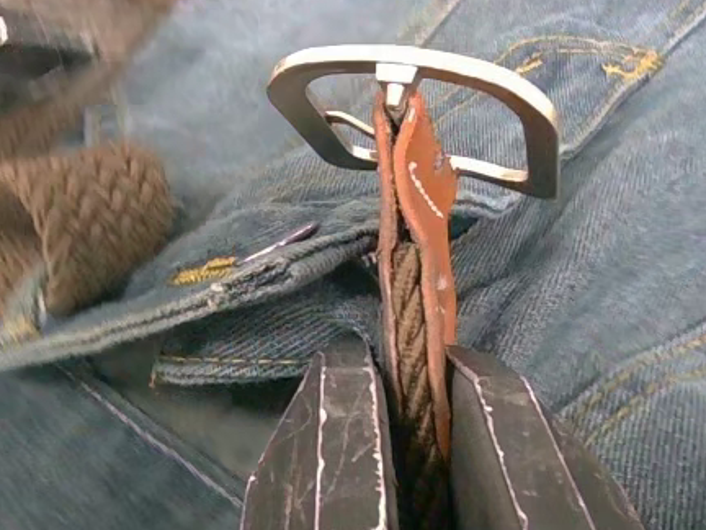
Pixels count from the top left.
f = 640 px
1. What's the camera depth reading for the point at (409, 136) in centimeters? Number only.
9.3
2. What's the z-distance of the buckle seen at (397, 72) from the camera in centimeters? Number only.
9.1
3. Could you check which is nearer to the camera, the point at (647, 23) or the point at (281, 213)?
point at (281, 213)
4. Straight-line distance, the point at (213, 434) to the buckle seen at (397, 72) in centimeters? Number only.
7.8
